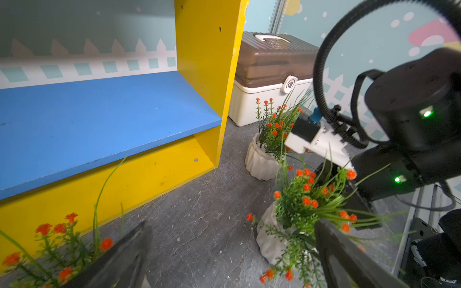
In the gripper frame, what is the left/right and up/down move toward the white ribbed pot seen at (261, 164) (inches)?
Shift 2.6 inches to the right and 5.0 inches down.

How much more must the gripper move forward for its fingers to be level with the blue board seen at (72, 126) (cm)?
14.4 centimetres ahead.

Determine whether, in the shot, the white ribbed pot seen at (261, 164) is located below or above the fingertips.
In the shot, the white ribbed pot seen at (261, 164) is above the fingertips.

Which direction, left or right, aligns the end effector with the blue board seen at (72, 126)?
Left, no doubt.

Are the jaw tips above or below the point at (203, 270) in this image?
The jaw tips appear above the point at (203, 270) in the image.

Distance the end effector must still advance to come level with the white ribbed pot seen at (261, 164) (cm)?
Estimated 24.4 centimetres.

